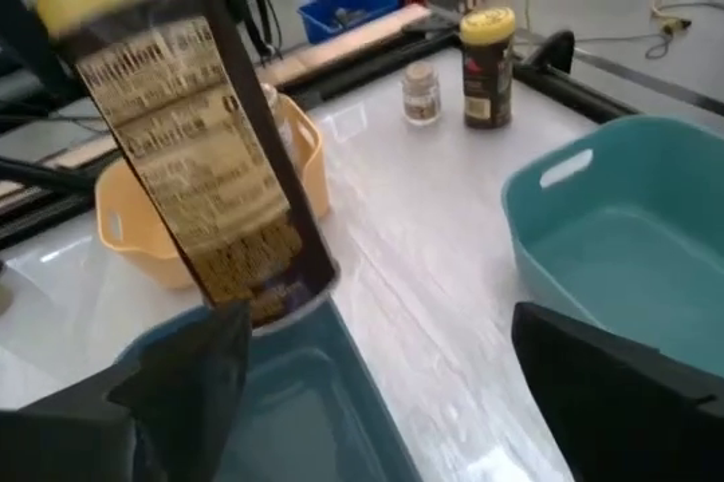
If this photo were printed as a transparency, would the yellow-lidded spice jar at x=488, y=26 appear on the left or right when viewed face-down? left
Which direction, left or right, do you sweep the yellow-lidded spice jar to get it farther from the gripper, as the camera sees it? right
